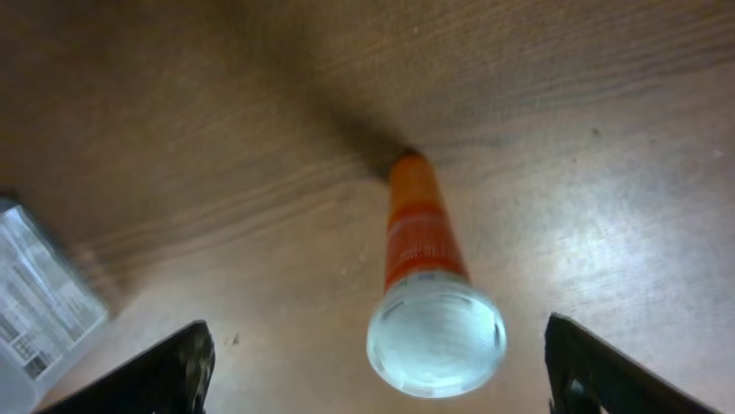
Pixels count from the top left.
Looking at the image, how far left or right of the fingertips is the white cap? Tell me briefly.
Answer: Just about 0.7 inches right.
